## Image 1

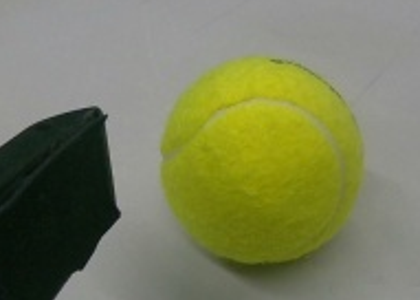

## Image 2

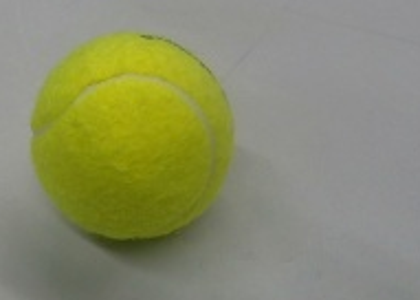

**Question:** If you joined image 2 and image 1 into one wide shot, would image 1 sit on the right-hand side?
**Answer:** no

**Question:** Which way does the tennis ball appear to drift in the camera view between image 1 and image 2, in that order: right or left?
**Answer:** left

